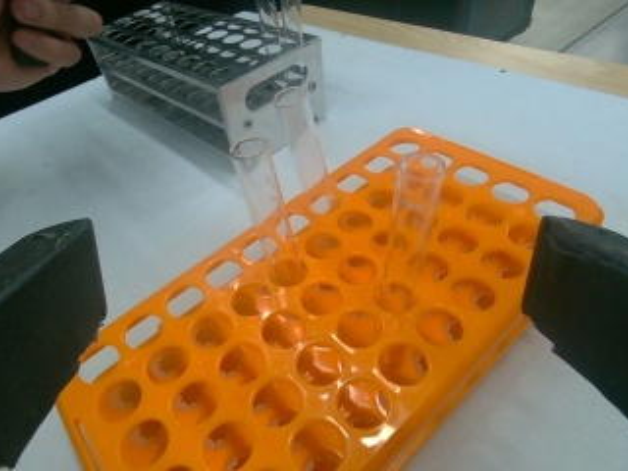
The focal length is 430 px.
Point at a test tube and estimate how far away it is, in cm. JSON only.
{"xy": [252, 161], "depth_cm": 15.5}
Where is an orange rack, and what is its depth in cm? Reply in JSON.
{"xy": [250, 375], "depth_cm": 17.1}
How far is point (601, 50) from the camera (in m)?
1.76
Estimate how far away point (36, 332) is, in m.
0.07
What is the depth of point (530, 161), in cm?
30.2
